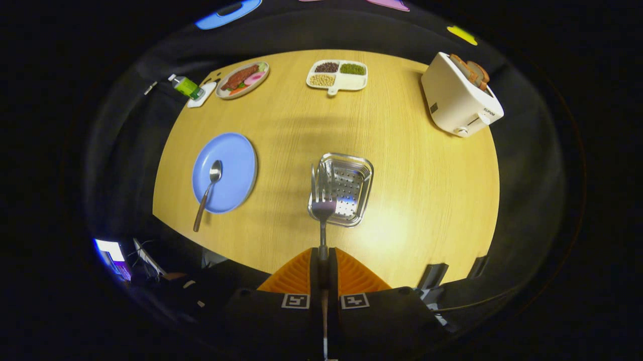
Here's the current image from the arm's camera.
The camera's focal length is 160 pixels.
greater camera distance (the wooden table at (412, 200), the spoon at (216, 171)): The spoon
depth of the blue plate at (236, 160): 34.0 cm
viewer distance to the spot at pixel (395, 213): 28.9 cm
closer: the divided tray at (337, 75) or the spot at pixel (432, 216): The spot at pixel (432, 216)
the spot at pixel (349, 233) camera range: 29.5 cm
Euclidean the divided tray at (337, 75)–the wooden table at (412, 200): 39.6 cm
dist the spoon at (216, 171) to the blue plate at (236, 160): 6.5 cm
the spot at pixel (435, 94) vs the spot at pixel (380, 93) farther: The spot at pixel (380, 93)
